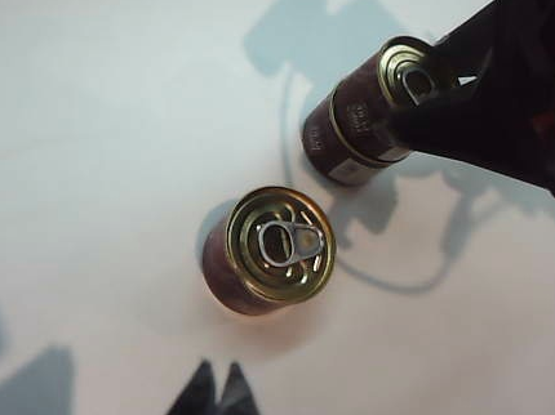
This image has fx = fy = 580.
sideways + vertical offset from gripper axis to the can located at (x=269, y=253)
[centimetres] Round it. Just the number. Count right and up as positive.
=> [1, -8]
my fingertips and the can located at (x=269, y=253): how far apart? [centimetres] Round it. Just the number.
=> 16
